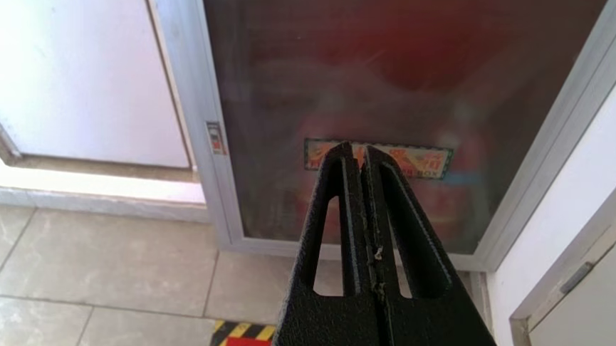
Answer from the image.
1. Which has the larger depth value, pixel [481, 169] or pixel [486, 0]?
pixel [481, 169]
2. In three-dimensional space, how far apart are pixel [305, 9] and pixel [213, 285]? Use centimeters.
87.3 cm
3. Depth to pixel [103, 87], please. Use centimeters.
110.0 cm
4. Please give distance of pixel [350, 60] from pixel [481, 169]. Use centimeters.
34.8 cm
5. What's the distance to pixel [305, 9] from the camera position? Use centimeters.
66.4 cm
6. Let me know the depth of pixel [213, 285]. Use centimeters.
129.4 cm
7. Pixel [350, 60] — depth? Use centimeters.
72.1 cm
